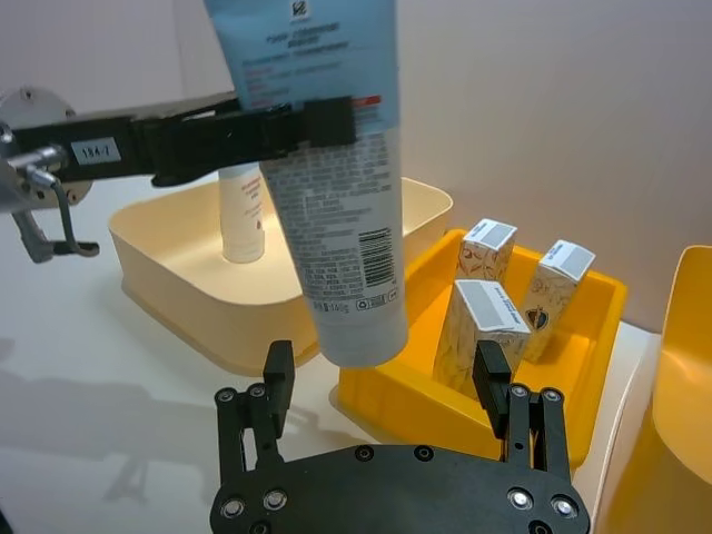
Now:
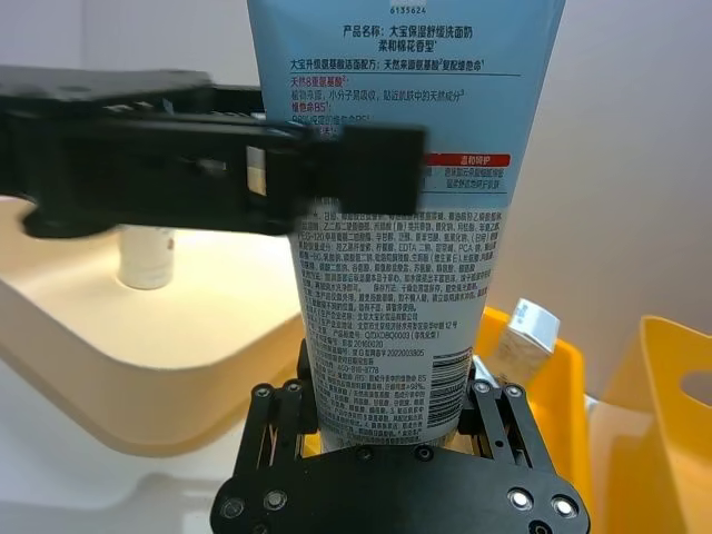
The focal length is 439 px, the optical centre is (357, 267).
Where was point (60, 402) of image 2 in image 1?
[189, 341]
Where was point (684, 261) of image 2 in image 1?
out of view
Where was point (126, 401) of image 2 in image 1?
[230, 331]
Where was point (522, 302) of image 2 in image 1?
[558, 242]
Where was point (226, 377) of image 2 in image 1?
[299, 313]
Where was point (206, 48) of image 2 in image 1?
hidden
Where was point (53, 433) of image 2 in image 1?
[187, 360]
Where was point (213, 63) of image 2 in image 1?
hidden
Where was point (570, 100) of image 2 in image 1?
[597, 47]
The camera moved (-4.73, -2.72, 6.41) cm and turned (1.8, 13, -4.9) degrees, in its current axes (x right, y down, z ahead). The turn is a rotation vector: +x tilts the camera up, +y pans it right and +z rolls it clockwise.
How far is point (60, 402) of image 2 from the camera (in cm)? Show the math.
Same point in image 1: (189, 341)
Lens distortion: small
Without the rotation = (189, 341) rotated by (-1.8, -13, 4.9) degrees = (53, 344)
Shift in y = 344 - 402 = -58 px
Pixels from centre = 344 - 267 = 77 px
Depth = (focal length * move down - pixels from centre * move ahead) / shift = (439 * (-2.72) - 77 * 6.41) / (-58) = (-1194.08 - 493.57) / (-58) = -1687.65 / (-58) = 29.1 cm
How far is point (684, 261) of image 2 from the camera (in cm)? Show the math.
Same point in image 1: out of view, so can't triangulate
Depth: about 38.5 cm
